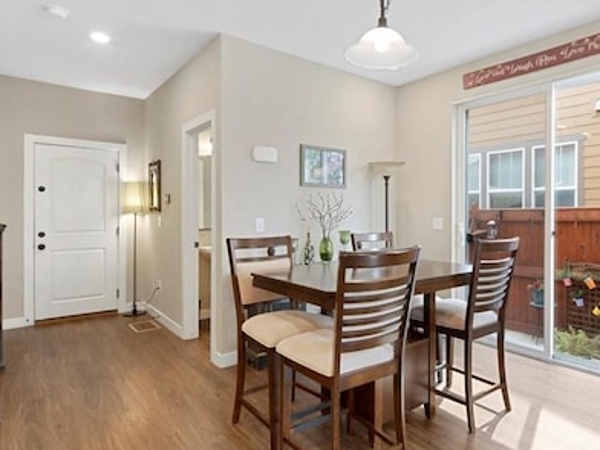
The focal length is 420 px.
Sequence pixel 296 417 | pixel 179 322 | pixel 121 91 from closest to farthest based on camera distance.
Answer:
pixel 296 417
pixel 179 322
pixel 121 91

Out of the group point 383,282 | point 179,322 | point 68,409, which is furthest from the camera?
point 179,322

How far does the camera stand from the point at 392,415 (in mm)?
2454

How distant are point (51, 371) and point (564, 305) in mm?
4209

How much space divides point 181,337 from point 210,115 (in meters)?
2.21

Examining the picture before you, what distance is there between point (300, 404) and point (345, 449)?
0.64m

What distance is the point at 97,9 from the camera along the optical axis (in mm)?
3287

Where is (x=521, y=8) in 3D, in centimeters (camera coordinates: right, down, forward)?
(158, -155, 275)

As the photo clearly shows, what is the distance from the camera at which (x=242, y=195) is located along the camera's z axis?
3685 millimetres

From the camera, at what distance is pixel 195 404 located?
9.90ft

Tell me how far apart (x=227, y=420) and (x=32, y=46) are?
3.62 m

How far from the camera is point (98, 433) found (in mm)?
2712

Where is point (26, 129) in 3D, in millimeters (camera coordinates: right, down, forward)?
(-2936, -1074, 5189)

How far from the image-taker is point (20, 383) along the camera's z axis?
3562mm

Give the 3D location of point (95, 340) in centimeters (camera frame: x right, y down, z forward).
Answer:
(-194, 111, 461)

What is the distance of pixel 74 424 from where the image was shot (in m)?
2.85

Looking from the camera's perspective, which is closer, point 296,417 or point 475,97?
point 296,417

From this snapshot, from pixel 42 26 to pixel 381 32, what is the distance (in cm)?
298

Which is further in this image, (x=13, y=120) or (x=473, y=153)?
(x=13, y=120)

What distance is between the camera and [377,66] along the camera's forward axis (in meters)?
2.24

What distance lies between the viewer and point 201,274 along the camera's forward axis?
16.9 ft

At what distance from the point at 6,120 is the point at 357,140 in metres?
3.78

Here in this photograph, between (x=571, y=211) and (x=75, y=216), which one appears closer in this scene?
(x=571, y=211)
